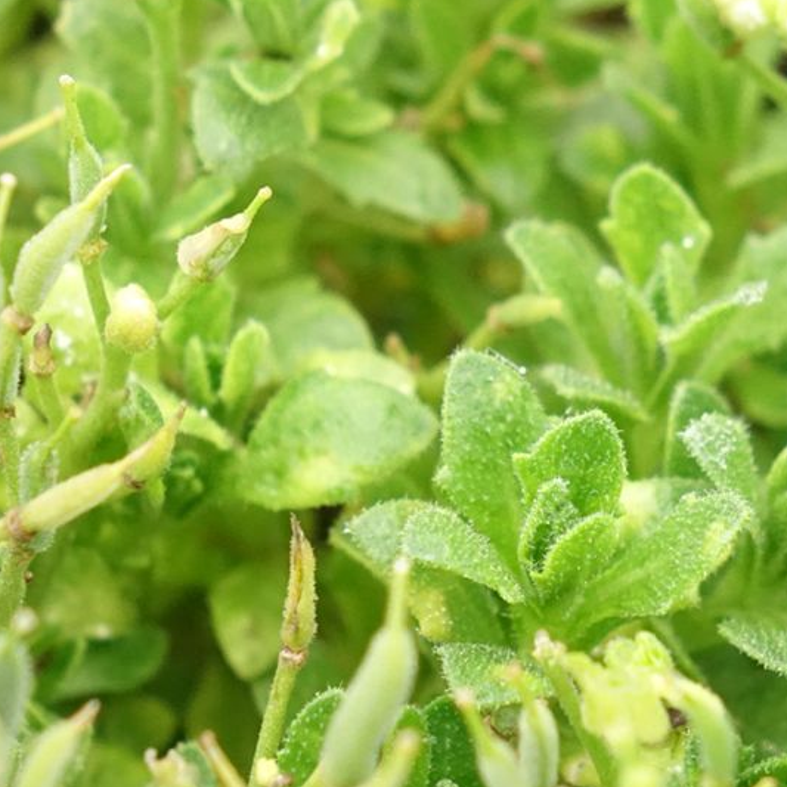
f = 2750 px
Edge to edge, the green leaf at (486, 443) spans 0.6 centimeters.
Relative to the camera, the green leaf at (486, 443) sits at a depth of 17.0 centimeters.
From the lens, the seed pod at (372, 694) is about 14.2 centimeters away.
